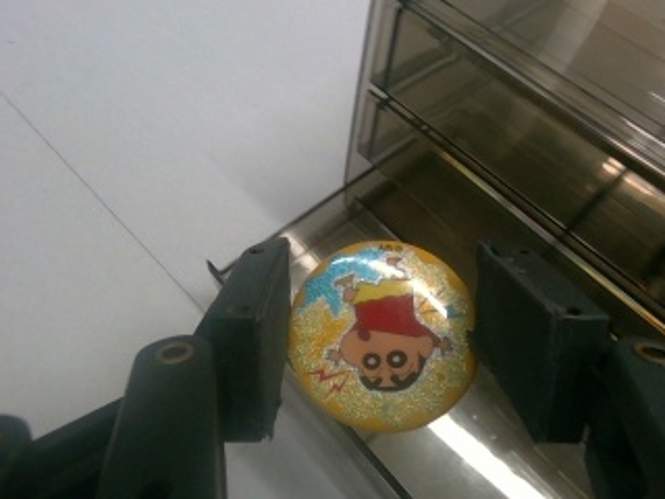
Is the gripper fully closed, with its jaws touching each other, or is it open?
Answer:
Open, with the jaws apart.
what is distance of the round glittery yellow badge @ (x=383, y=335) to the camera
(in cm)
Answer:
8.3
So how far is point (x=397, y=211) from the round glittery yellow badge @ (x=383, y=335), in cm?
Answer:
12.9
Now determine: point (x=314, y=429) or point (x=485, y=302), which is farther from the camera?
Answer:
point (x=314, y=429)
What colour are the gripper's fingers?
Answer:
Black.
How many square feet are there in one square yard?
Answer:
Nine square feet.
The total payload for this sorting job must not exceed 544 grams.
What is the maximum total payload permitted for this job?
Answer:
544 grams.
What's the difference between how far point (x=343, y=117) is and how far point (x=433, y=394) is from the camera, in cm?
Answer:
16.5
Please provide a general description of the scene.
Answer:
A round, glittery badge bearing a cartoon character, which appears upside down, is positioned between the two fingers of a gripper. Behind it is a transparent, tinted unit with stacked compartments, the lowest of which appears to be pulled out. A plain white surface occupies the left side of the view.
